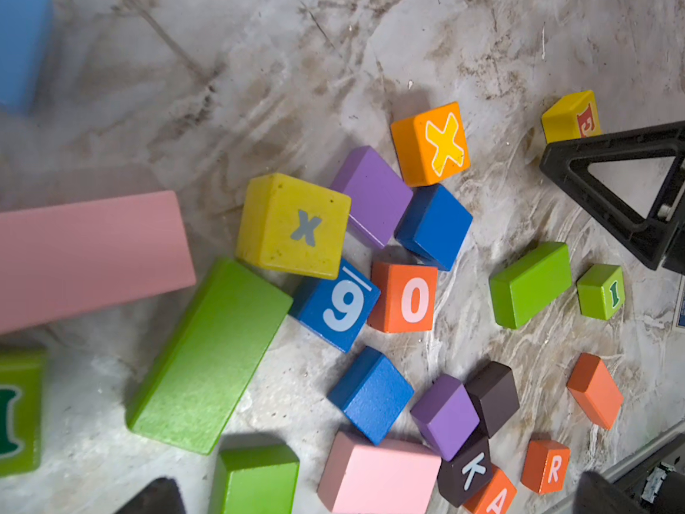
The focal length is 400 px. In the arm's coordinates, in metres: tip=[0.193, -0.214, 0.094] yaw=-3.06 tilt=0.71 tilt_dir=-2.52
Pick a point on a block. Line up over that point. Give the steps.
Block: at (13, 269)
Where the gripper would land: (256, 378)
Error right in the picture ~ -0.068 m
Error up in the picture ~ 0.049 m
Picture right, in the arm's axes = (cos(yaw), sin(yaw)) = (cos(-3.06), sin(-3.06)) = (-0.997, -0.082)
Picture up, in the arm's axes = (-sin(yaw), cos(yaw)) = (0.082, -0.997)
Move = error right * picture right + error up * picture up = -0.068 * (-0.997, -0.082) + 0.049 * (0.082, -0.997) = (0.072, -0.043) m
New position = tip + move = (0.193, -0.214) + (0.072, -0.043) = (0.265, -0.257) m
Distance to move = sqrt(0.072**2 + (-0.043)**2) = 0.084 m
Lined up before moving (within 0.02 m)? 0.084 >= 0.02, so no
